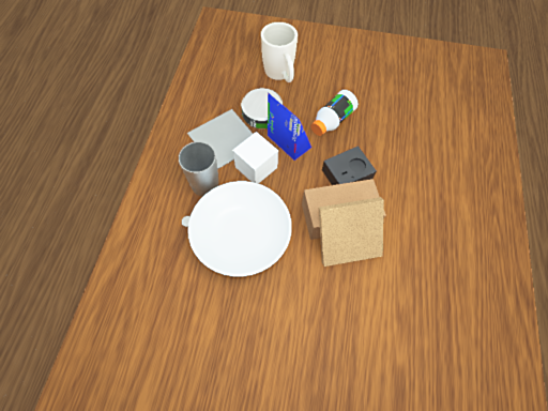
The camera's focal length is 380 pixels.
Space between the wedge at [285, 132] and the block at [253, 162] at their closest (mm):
37
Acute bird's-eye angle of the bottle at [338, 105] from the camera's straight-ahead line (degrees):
40
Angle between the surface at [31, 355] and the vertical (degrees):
90
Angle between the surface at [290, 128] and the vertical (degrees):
0
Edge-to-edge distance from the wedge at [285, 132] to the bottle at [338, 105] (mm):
25
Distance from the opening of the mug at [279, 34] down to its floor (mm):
93
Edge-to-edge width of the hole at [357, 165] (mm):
32
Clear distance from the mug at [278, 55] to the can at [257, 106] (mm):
39
